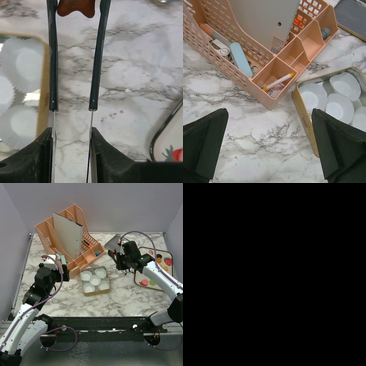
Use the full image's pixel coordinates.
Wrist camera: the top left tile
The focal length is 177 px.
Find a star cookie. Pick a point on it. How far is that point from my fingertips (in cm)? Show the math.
Where the fingertips would meet: at (72, 130), depth: about 14.9 cm
Star cookie: at (76, 6), depth: about 13.7 cm
Forward = object depth - fingertip depth = 13.7 - 14.9 = -1.2 cm
Right of the fingertips: about 0.3 cm
Down from the fingertips: about -9.9 cm
Total distance = sqrt(forward^2 + right^2 + down^2) = sqrt((-1.2)^2 + 0.3^2 + (-9.9)^2) = 10.0 cm
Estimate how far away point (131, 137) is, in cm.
30.8
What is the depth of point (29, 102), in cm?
28.6
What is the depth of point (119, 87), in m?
0.295
